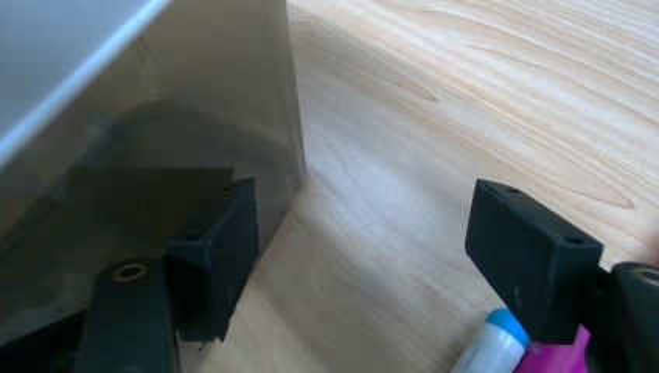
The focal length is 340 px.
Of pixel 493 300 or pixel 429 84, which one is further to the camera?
pixel 429 84

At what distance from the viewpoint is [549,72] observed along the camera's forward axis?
7.22 inches

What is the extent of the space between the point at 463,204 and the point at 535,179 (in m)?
0.036

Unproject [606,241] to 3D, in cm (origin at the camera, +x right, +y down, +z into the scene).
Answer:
(11.5, 2.3, 13.9)

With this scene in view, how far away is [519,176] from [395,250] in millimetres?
69

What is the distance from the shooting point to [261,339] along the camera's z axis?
134 mm

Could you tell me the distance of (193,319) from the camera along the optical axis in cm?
6.9

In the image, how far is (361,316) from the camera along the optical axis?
0.135 metres

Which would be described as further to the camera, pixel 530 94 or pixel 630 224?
pixel 530 94

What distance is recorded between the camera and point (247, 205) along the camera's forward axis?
0.091m

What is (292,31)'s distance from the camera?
0.220 m

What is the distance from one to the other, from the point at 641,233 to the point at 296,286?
0.476ft

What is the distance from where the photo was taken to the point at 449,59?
195mm

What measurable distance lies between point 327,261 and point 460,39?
0.510ft

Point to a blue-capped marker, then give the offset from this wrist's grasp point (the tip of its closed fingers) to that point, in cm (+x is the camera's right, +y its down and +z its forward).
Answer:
[490, 345], offset (4.6, 4.7, 0.1)

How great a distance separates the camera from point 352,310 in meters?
0.136

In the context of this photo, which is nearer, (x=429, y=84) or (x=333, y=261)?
(x=333, y=261)

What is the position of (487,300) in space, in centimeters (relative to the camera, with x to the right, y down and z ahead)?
(6.3, 4.5, 13.3)

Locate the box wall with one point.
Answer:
(156, 117)
